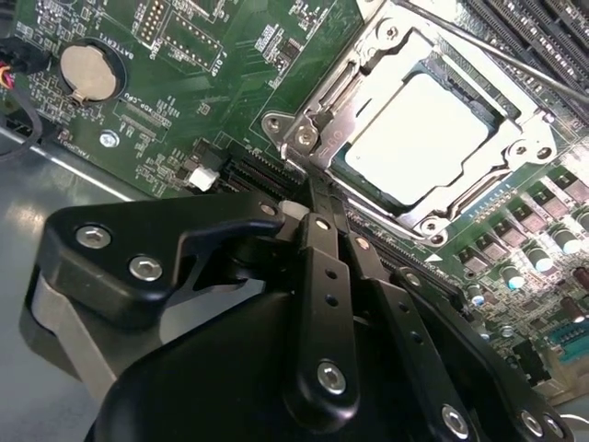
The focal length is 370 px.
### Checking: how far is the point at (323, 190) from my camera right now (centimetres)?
14.6 centimetres.

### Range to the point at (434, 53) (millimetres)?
124 millimetres.

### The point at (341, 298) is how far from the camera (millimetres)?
85 millimetres.

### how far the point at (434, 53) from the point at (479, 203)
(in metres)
0.070 metres.

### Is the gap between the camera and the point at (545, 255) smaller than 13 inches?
Yes.

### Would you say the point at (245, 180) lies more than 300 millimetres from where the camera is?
No.

